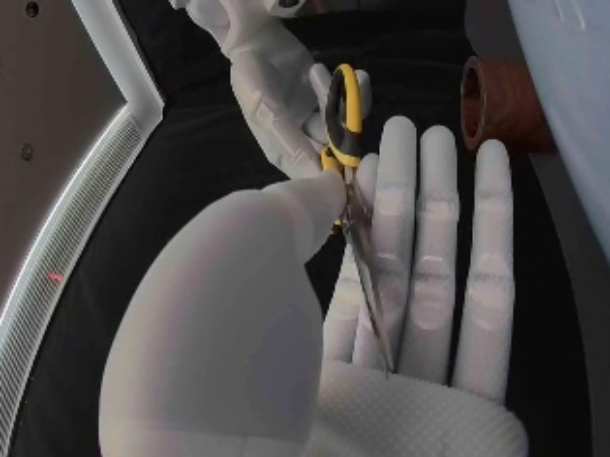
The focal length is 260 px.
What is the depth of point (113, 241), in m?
1.01
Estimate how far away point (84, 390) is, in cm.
67.4
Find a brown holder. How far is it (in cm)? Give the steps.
Position in the image: (500, 103)
Opposite edges: (508, 62), (508, 148)
Apparent span = 148 − 62 = 86 px
True span ≈ 7.0 cm
Depth = focal length × true span / apparent span = 260 × 7.0 / 86 = 21.2 cm
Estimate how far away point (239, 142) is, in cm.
105.6
